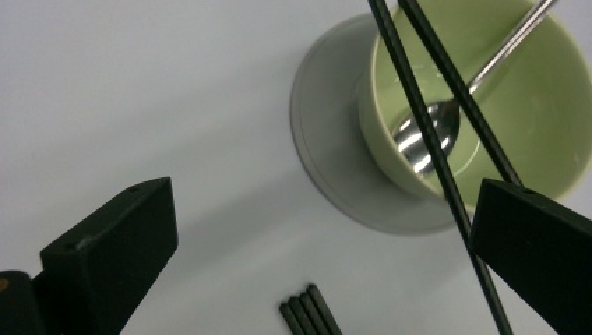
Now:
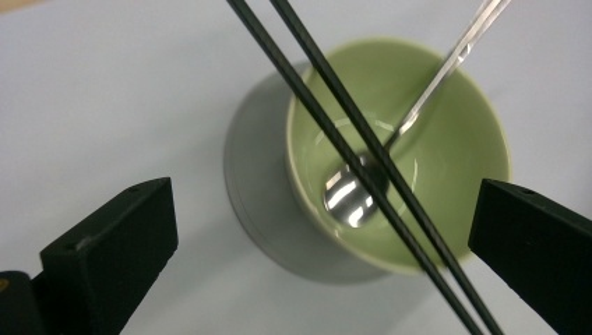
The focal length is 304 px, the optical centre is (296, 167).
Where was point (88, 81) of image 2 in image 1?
[165, 21]
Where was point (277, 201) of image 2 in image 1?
[340, 148]
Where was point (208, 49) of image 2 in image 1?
out of view
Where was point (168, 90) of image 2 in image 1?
[238, 33]
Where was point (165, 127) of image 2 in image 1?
[235, 70]
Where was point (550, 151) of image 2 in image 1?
out of view
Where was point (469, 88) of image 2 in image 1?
[560, 37]
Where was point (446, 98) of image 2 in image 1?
[528, 50]
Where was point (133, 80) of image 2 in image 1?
[206, 22]
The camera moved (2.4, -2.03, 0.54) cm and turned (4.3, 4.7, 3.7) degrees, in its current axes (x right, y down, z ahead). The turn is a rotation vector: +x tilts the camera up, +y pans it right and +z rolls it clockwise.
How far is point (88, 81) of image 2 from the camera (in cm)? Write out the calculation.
In image 1: (165, 21)
Lens distortion: small
Without the rotation = (165, 21) rotated by (-4.3, -4.7, -3.7) degrees = (130, 52)
Shift in x = 130 - 88 = 42 px
Pixels from centre = 130 - 296 = -166 px
Depth = (focal length * move right - pixels from centre * move ahead) / shift = (304 * 2.4 - (-166) * 0.54) / 42 = (729.6 - (-89.64)) / 42 = 819.24 / 42 = 19.5 cm
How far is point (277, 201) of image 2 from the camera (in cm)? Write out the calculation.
In image 1: (340, 148)
Lens distortion: small
Without the rotation = (340, 148) rotated by (-4.3, -4.7, -3.7) degrees = (314, 169)
Shift in x = 314 - 277 = 37 px
Pixels from centre = 314 - 296 = 18 px
Depth = (focal length * move right - pixels from centre * move ahead) / shift = (304 * 2.4 - 18 * 0.54) / 37 = (729.6 - 9.72) / 37 = 719.88 / 37 = 19.5 cm
